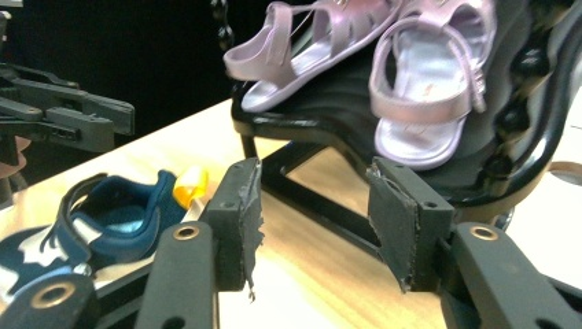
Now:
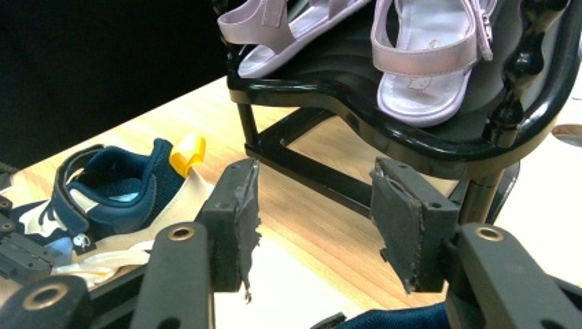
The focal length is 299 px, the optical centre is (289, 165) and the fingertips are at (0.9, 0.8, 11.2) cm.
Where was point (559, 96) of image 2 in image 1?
[547, 148]
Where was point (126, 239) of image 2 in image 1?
[127, 268]
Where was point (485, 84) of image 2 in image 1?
[478, 130]
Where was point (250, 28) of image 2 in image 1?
[255, 65]
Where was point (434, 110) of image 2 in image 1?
[429, 155]
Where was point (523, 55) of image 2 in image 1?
[511, 114]
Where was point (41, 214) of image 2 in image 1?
[43, 242]
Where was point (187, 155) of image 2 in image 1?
[190, 188]
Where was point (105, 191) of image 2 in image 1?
[108, 221]
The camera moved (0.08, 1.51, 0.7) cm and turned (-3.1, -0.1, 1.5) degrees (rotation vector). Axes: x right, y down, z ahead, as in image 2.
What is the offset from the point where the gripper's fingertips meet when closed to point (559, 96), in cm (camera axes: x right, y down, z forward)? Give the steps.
In image 1: (547, 148)
Lens distortion: small
Corrected for the turn = (547, 148) rotated by (3.1, 0.1, -1.5) degrees = (549, 125)
Shift in y = 125 - 96 = 29 px
Pixels from centre = 125 - 165 = -40 px
Depth = (focal length · move down - pixels from centre · move ahead) / shift = (299 · 1.51 - (-40) · 0.7) / 29 = (451.49 - (-28)) / 29 = 479.49 / 29 = 16.5 cm
Right of the camera ≈ 15.1 cm
Down from the camera ≈ -3.8 cm
Offset = (right, down, depth) - fingertips = (15.1, -3.8, 16.5) - (0.9, 0.8, 11.2) = (14.2, -4.6, 5.3) cm
Between the fingers? no
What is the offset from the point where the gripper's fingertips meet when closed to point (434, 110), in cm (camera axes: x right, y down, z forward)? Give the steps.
In image 1: (429, 155)
Lens distortion: small
Corrected for the turn = (429, 155) rotated by (3.1, 0.1, -1.5) degrees = (430, 135)
Shift in y = 135 - 110 = 25 px
Pixels from centre = 135 - 165 = -30 px
Depth = (focal length · move down - pixels from centre · move ahead) / shift = (299 · 1.51 - (-30) · 0.7) / 25 = (451.49 - (-21)) / 25 = 472.49 / 25 = 18.9 cm
Right of the camera = (x - centre x) · depth / focal length = (434 - 289) · 18.9 / 299 = 9.2 cm
Down from the camera = (y - centre y) · depth / focal length = (110 - 165) · 18.9 / 299 = -3.5 cm
Offset = (right, down, depth) - fingertips = (9.2, -3.5, 18.9) - (0.9, 0.8, 11.2) = (8.3, -4.3, 7.7) cm
Between the fingers? no
